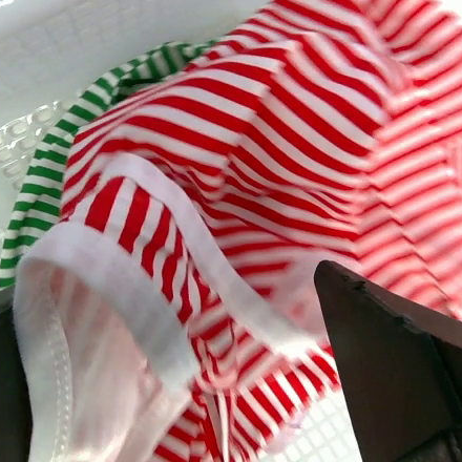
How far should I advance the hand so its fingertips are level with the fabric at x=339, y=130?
0.038 metres.
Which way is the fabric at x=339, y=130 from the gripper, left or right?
Right.
